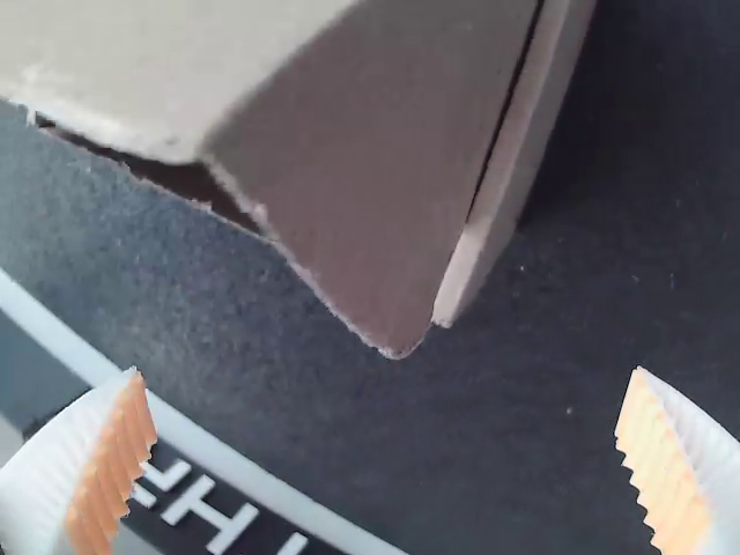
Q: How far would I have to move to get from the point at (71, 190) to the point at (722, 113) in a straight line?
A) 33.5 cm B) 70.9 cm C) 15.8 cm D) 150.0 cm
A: A
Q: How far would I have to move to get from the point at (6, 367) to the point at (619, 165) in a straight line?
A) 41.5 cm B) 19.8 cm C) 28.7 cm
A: A
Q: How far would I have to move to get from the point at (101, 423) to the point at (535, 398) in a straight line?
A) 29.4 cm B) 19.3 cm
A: B
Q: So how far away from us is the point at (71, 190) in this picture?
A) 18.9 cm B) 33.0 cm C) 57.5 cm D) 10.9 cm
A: B
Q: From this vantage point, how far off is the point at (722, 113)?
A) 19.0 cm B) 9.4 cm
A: A
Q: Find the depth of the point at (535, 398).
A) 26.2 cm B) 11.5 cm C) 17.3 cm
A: A
